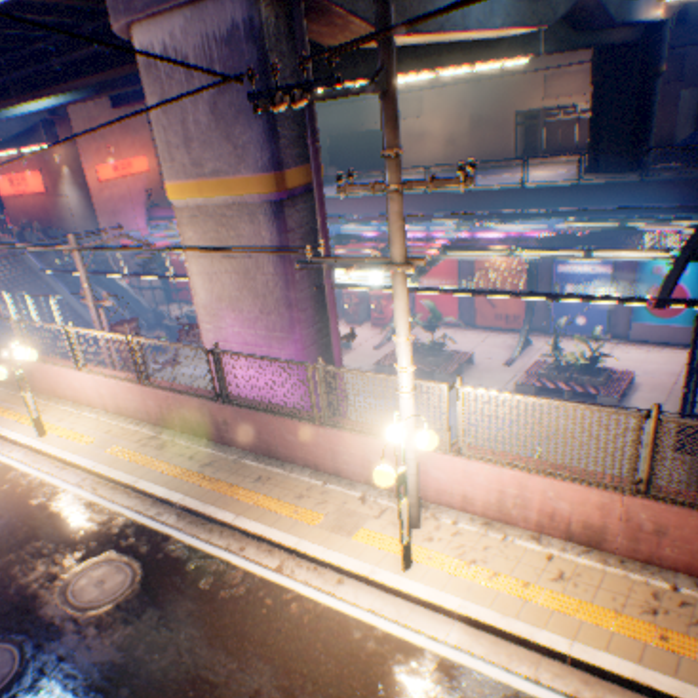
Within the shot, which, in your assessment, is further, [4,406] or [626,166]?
[626,166]

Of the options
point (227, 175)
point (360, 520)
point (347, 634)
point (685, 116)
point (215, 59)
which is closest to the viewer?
point (347, 634)

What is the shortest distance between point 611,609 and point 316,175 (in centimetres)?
875

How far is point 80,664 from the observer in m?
7.52

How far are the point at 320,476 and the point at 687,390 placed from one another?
13.4 metres

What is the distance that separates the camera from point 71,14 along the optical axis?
17.9 meters

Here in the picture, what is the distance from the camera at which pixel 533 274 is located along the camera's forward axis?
31.0 meters

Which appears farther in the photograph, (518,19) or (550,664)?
(518,19)

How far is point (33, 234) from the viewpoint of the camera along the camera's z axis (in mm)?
43606

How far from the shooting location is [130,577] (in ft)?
30.1

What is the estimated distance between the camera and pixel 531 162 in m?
49.3

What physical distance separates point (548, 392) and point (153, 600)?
21.5 meters

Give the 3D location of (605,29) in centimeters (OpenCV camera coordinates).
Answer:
(1044, -1301, 2908)

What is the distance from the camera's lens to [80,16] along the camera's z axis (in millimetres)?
18127

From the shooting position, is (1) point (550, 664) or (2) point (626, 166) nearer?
(1) point (550, 664)

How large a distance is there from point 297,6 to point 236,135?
7.33ft

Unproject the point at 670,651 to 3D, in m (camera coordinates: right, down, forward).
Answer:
(3.65, 3.50, 7.02)

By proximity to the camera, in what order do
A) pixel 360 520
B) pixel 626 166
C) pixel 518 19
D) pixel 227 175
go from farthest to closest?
pixel 626 166, pixel 518 19, pixel 227 175, pixel 360 520

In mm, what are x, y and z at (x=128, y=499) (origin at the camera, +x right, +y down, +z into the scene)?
(-4384, 2985, 11334)

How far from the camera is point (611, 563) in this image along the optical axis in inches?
331

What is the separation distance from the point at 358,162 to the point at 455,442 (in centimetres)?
5504

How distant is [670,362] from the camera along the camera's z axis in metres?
28.4

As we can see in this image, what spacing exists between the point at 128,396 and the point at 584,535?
10176 millimetres
